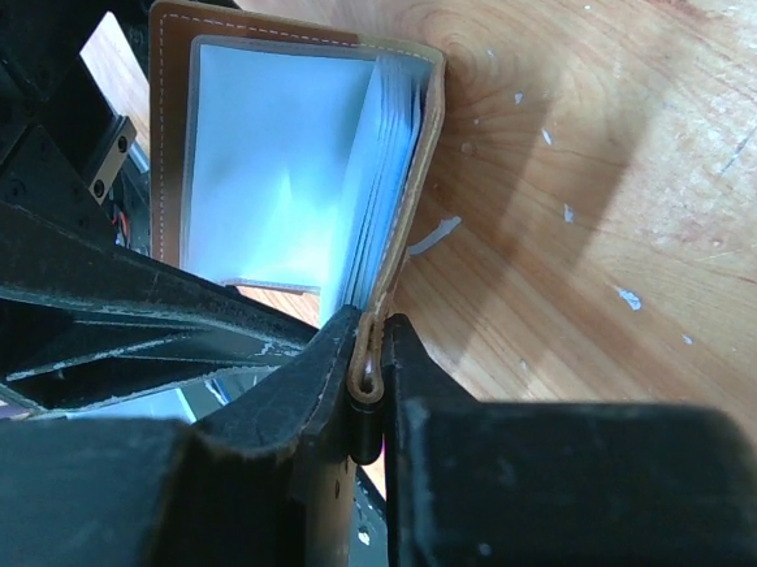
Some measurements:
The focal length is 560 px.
With respect to the gripper, is the brown cover near 184,20 located on the left or on the right?
Left, no doubt.
tcp to the brown cover near 184,20 along the approach axis, how far
[inches]
2.3 inches.
